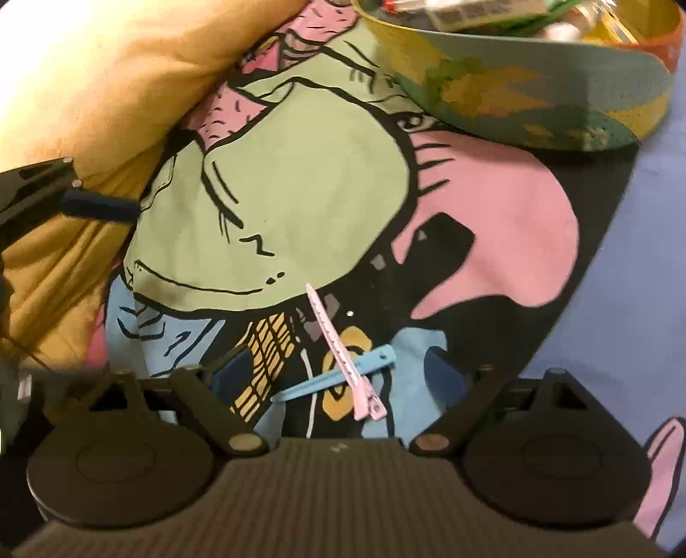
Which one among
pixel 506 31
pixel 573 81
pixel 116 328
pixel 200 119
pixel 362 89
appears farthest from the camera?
pixel 200 119

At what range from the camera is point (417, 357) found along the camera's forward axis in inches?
6.28

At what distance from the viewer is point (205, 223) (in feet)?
0.884

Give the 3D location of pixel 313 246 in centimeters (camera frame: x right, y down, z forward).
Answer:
(-2.0, -2.3, 21.5)

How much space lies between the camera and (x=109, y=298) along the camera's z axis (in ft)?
1.002

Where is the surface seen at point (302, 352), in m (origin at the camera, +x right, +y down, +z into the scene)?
(-0.024, 0.043, 0.188)

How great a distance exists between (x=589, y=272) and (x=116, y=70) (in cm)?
43.2

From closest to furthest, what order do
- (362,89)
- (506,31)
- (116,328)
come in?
(506,31)
(362,89)
(116,328)

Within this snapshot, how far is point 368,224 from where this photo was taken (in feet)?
0.656

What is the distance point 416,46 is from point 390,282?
0.458ft

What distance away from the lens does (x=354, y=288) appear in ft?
0.622

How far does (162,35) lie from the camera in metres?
0.232

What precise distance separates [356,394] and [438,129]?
17.9cm

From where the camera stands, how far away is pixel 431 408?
0.147m

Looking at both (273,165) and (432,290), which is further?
(273,165)

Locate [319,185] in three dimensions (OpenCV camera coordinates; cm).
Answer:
(-1.7, -7.1, 23.0)

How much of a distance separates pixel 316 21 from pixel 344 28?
58 millimetres

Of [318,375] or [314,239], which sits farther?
[314,239]

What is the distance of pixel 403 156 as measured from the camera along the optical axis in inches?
8.06

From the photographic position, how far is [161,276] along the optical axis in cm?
27.3

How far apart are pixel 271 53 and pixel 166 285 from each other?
29.9cm

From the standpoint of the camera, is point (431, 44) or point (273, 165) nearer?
point (431, 44)

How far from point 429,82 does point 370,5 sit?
0.119 metres
